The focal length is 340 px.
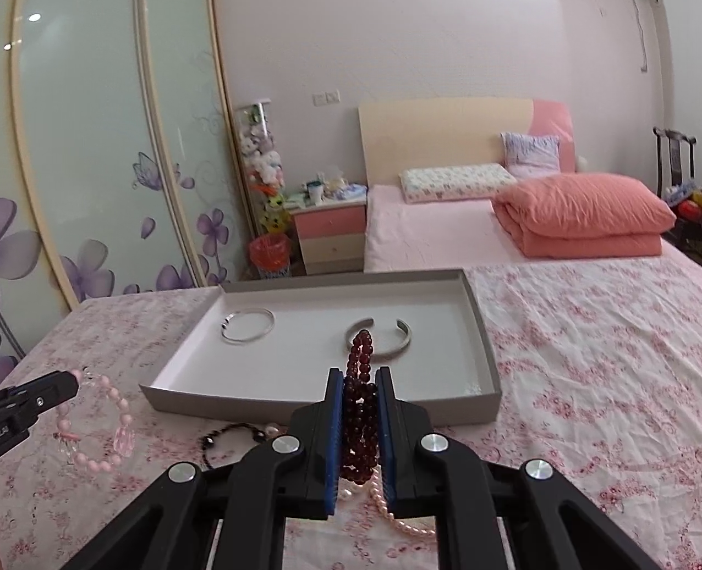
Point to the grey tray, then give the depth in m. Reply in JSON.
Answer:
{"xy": [482, 344], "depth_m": 0.292}

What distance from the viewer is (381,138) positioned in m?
2.03

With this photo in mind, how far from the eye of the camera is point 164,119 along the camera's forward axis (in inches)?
54.00

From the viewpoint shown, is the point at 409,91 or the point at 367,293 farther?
the point at 409,91

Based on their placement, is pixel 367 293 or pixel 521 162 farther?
pixel 521 162

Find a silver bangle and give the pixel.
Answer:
(248, 324)

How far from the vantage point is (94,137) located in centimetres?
94.9

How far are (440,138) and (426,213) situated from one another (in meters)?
0.73

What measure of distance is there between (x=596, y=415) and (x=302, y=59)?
93.22 inches

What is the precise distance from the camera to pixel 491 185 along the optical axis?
5.484 feet

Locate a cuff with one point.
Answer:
(380,340)

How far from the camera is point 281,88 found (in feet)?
6.48

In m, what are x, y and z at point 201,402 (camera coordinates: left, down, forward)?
(0.130, 0.101, 0.262)

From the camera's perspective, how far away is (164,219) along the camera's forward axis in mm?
1448

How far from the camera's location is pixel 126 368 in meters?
0.36

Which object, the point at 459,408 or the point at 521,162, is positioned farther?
the point at 521,162

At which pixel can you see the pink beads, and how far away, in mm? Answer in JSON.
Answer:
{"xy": [96, 426], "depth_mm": 268}

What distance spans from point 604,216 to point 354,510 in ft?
4.02

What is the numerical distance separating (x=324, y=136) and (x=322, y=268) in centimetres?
89.0

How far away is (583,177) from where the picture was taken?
42.63 inches

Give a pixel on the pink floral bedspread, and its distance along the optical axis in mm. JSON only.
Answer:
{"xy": [608, 376], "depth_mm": 238}

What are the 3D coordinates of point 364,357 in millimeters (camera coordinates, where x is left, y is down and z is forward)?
(-5, 27, 125)

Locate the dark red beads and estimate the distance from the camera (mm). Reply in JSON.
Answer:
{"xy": [360, 408], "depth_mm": 107}
